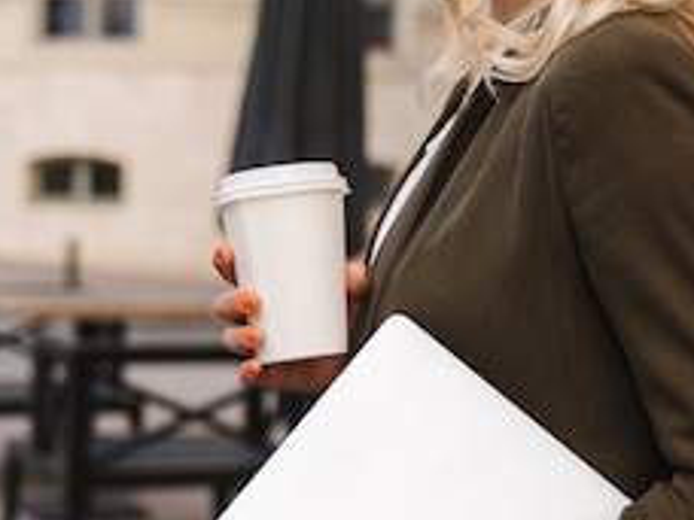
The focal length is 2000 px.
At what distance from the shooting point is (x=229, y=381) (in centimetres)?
1233

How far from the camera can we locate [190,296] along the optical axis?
18346mm

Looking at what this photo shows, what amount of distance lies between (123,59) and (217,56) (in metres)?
1.04

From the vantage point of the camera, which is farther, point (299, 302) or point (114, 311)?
point (114, 311)

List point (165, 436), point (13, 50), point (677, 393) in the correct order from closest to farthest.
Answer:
point (677, 393) → point (165, 436) → point (13, 50)

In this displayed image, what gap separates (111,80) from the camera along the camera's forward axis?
72.5 feet

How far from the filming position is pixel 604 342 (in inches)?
57.2

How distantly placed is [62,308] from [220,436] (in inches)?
41.5

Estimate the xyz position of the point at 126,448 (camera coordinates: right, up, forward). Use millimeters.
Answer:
(-761, -653, 6984)

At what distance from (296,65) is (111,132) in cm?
1509

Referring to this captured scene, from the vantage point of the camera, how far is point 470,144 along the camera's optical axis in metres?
1.57

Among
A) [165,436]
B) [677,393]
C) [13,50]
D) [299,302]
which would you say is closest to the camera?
[677,393]

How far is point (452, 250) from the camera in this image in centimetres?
149

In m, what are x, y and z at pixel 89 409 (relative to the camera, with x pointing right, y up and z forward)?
(-0.86, -0.50, 6.75)

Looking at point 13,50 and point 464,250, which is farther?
point 13,50

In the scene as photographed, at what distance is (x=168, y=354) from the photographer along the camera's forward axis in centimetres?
687

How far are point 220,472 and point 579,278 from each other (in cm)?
550

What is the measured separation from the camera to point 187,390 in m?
11.9

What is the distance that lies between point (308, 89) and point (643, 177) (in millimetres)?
5907

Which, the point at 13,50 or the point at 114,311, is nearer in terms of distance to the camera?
the point at 114,311

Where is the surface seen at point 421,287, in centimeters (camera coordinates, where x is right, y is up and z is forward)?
(6, -2, 150)

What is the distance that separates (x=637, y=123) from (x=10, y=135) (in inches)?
850

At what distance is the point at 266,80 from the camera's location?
24.0 ft
